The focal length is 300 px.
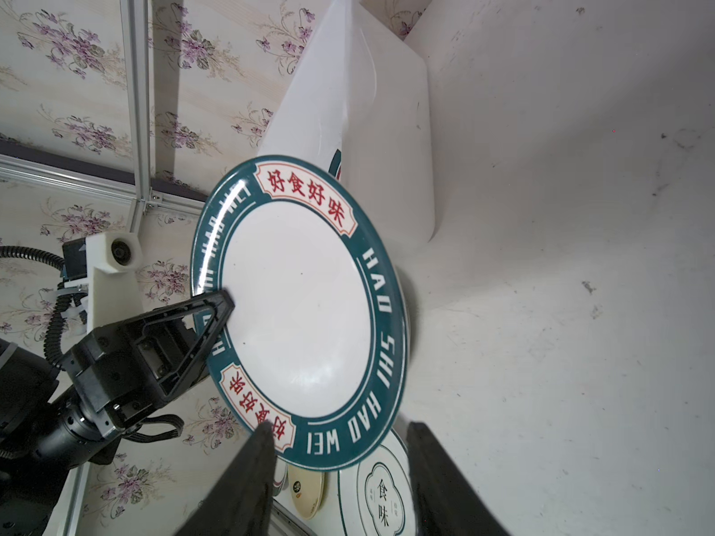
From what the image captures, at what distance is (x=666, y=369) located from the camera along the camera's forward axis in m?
0.202

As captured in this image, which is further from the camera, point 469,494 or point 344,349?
point 344,349

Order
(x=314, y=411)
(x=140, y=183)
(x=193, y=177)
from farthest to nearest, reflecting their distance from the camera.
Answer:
(x=193, y=177) > (x=140, y=183) > (x=314, y=411)

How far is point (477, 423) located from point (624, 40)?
31.6 centimetres

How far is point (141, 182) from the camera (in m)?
0.728

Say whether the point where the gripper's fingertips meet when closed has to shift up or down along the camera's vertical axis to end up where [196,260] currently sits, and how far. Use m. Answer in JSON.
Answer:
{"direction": "up", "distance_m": 0.056}

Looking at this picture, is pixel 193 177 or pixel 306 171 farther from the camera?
pixel 193 177

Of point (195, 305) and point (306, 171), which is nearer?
point (306, 171)

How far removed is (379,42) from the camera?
0.358 metres

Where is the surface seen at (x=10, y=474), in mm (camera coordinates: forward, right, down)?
(219, -278, 154)

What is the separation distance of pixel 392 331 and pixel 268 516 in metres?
0.089

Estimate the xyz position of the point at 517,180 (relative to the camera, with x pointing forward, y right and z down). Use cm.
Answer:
(29.8, 15.0, -7.8)

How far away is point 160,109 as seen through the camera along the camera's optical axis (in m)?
0.640

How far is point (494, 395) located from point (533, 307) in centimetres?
8.2

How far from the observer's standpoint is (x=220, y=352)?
0.244m

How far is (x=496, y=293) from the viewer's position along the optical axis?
0.300m

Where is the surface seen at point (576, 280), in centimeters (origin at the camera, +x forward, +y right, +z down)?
(24.7, 16.8, 0.9)

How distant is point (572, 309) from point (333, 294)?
19.2cm

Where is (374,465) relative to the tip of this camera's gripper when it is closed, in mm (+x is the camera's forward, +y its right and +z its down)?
(312, 28, 196)

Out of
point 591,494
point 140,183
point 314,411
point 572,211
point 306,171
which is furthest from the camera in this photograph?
point 140,183

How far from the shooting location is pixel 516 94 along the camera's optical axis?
0.312 meters

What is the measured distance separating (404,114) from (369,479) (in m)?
0.443

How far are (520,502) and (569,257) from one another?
0.621ft

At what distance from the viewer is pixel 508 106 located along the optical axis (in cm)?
31.7

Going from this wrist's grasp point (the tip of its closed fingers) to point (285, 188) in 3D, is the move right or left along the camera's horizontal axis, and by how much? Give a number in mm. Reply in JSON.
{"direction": "left", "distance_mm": 38}

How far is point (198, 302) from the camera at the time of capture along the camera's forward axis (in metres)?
0.233

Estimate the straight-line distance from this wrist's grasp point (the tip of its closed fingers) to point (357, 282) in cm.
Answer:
8.3
